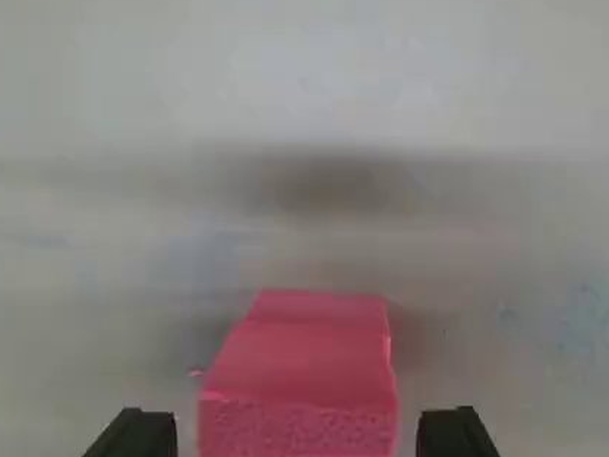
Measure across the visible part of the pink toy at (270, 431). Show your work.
Physical size ≈ 5.9 cm
Edges: (199, 426), (393, 440)
Size in the image = sqrt((393 - 199)^2 + (440 - 426)^2) = 195 px
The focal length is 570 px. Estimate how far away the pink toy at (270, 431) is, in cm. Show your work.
Depth = focal length * physical size / size in the image = 570 * 5.9 / 195 = 17.2 cm
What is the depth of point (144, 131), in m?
0.269
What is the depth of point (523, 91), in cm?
26.4
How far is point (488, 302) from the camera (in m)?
0.284
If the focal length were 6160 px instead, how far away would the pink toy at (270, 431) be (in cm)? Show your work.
Depth = focal length * physical size / size in the image = 6160 * 5.9 / 195 = 186.4 cm
